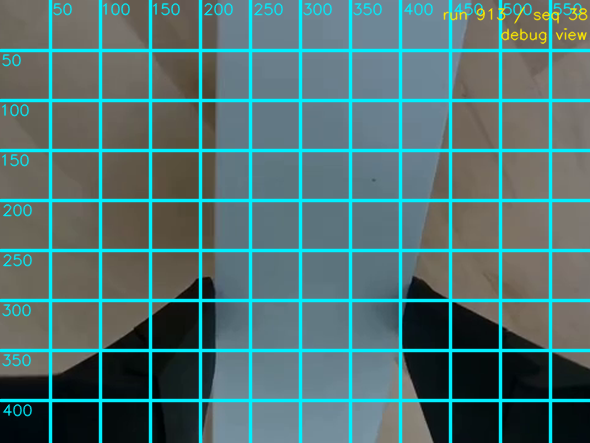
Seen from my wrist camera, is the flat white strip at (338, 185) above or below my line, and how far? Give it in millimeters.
Up: 33 millimetres
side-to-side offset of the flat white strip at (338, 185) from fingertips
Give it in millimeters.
Right: 5 millimetres
